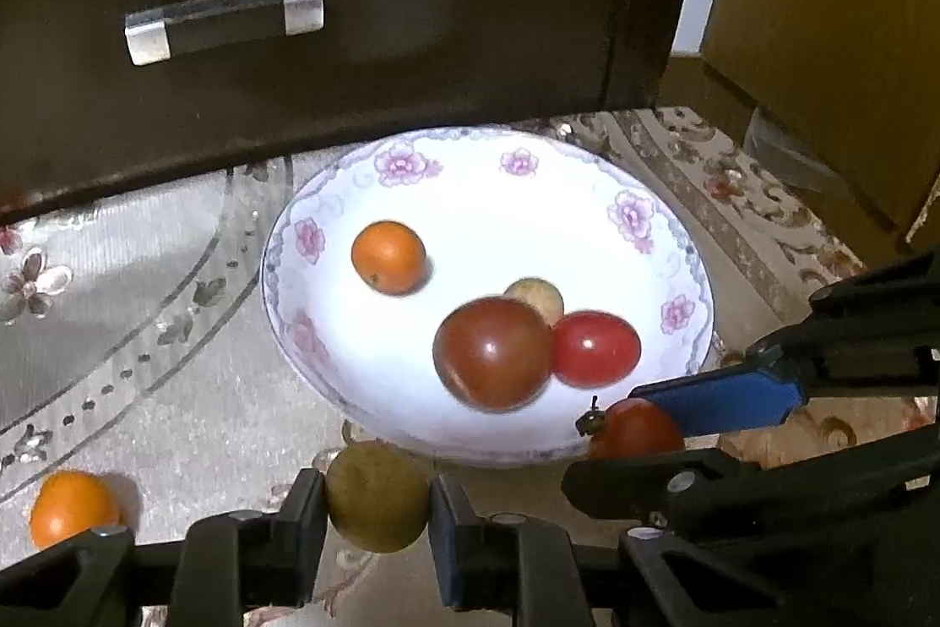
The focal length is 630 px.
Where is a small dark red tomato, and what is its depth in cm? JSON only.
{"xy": [596, 346], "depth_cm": 21.9}
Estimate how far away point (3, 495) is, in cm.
20.9
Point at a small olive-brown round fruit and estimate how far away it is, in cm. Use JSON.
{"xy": [376, 487], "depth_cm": 14.3}
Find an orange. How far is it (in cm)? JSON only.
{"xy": [385, 252], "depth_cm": 24.7}
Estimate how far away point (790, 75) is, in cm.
66.2
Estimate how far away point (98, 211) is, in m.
0.30
